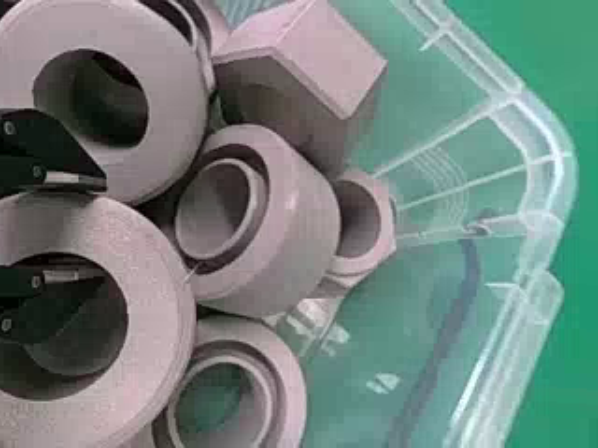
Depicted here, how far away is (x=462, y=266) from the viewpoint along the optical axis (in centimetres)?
22.2

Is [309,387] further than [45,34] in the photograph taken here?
Yes

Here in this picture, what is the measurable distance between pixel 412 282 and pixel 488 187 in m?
0.071

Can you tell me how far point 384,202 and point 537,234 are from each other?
9.4 cm

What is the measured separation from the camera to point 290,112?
0.700 ft

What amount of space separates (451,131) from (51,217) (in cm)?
21.1

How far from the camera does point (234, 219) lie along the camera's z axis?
228 mm

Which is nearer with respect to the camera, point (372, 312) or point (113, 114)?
point (113, 114)

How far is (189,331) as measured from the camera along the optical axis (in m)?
0.147

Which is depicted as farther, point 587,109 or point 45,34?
point 587,109

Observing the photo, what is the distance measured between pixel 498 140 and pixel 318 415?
0.183m

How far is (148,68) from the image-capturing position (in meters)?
0.177

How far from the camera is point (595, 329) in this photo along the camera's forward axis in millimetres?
397

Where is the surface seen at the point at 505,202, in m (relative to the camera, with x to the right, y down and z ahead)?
(0.110, -0.012, 0.225)

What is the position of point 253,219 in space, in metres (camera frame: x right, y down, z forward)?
(-0.022, -0.002, 0.190)

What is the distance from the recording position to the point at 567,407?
1.207ft

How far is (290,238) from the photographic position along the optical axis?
18.4 cm
